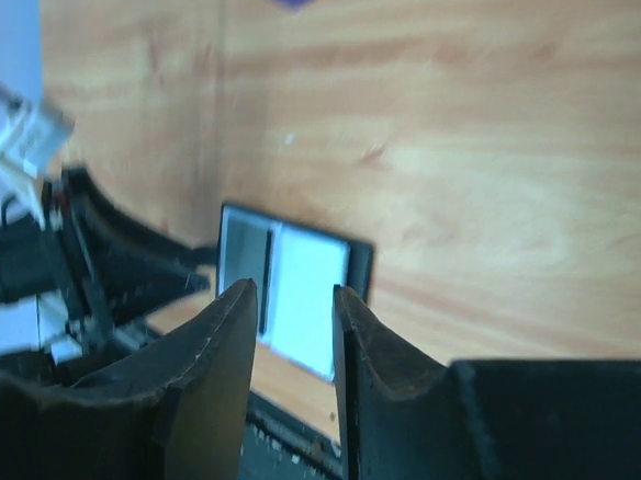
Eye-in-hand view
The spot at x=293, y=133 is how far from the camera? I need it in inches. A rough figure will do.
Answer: The depth is 13 inches.
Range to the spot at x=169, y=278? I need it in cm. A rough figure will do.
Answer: The spot at x=169, y=278 sits about 35 centimeters away.
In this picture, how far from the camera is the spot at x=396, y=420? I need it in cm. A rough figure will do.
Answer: I'd estimate 5 centimeters.
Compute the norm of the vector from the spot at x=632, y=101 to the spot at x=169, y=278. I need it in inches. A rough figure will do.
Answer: approx 12 inches
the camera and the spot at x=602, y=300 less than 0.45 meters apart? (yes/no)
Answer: Yes
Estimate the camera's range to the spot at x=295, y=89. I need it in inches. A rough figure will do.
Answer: Somewhere near 13 inches.
